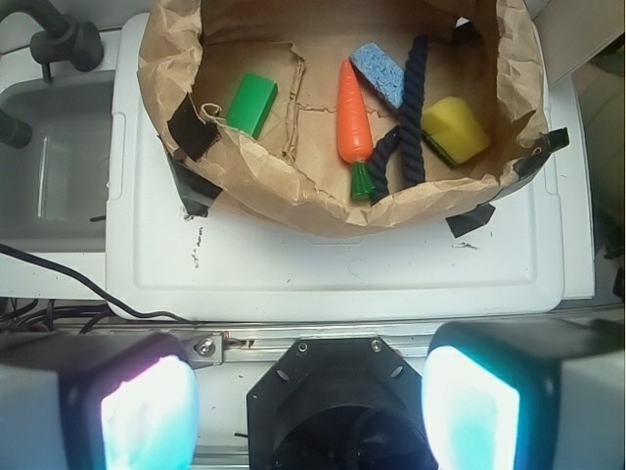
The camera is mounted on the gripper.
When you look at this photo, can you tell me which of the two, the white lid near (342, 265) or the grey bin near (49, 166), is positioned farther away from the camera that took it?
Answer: The grey bin.
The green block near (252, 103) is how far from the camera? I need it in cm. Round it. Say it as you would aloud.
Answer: Twenty-eight centimetres.
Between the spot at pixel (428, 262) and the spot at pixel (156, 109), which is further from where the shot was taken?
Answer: The spot at pixel (428, 262).
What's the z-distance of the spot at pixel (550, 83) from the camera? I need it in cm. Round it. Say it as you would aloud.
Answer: Twenty-nine centimetres.
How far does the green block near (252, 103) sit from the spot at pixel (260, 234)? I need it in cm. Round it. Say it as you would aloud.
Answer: Twelve centimetres.
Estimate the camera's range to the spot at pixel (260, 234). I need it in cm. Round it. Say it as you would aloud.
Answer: Twenty-nine centimetres.
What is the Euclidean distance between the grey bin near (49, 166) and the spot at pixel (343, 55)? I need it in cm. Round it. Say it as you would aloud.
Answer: Thirty-five centimetres.
